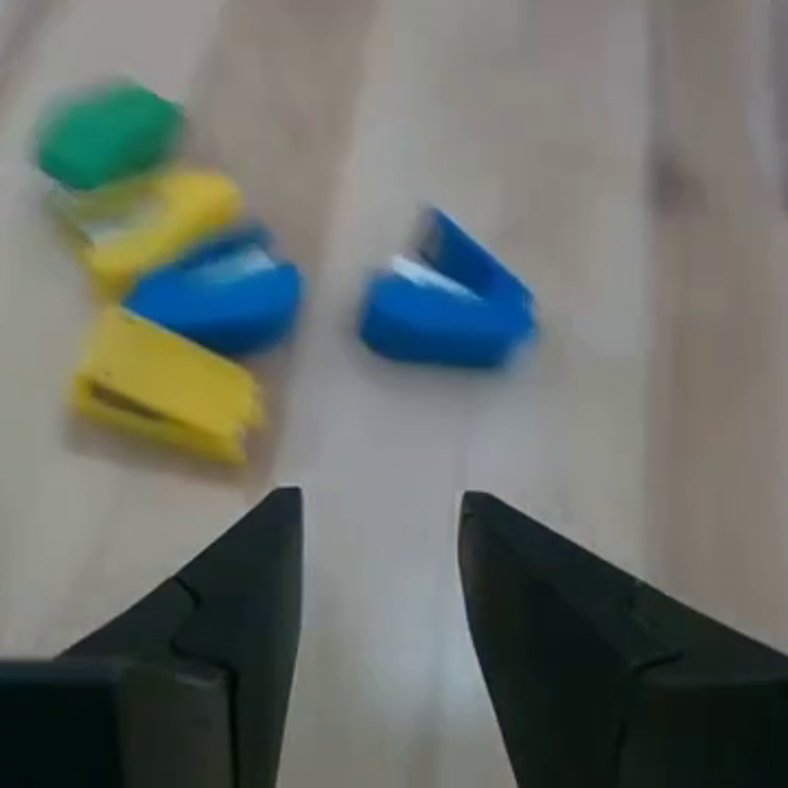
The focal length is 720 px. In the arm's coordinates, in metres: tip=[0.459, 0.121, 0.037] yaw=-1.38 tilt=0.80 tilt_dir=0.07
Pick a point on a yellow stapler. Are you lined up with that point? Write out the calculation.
Yellow stapler: at (156, 386)
Where the gripper would land if lowered vertically: (339, 576)
Error right in the picture ~ -0.040 m
Error up in the picture ~ 0.033 m
Picture right, in the arm's axes = (cos(yaw), sin(yaw)) = (cos(-1.38), sin(-1.38)) = (0.190, -0.982)
Picture up, in the arm's axes = (-sin(yaw), cos(yaw)) = (0.982, 0.190)
Move = error right * picture right + error up * picture up = -0.040 * (0.190, -0.982) + 0.033 * (0.982, 0.190) = (0.025, 0.046) m
Target = tip + move = (0.459, 0.121) + (0.025, 0.046) = (0.484, 0.167) m
Length of the move = sqrt(0.025**2 + 0.046**2) = 0.052 m
Lined up (within 0.02 m)? 0.052 >= 0.02, so no
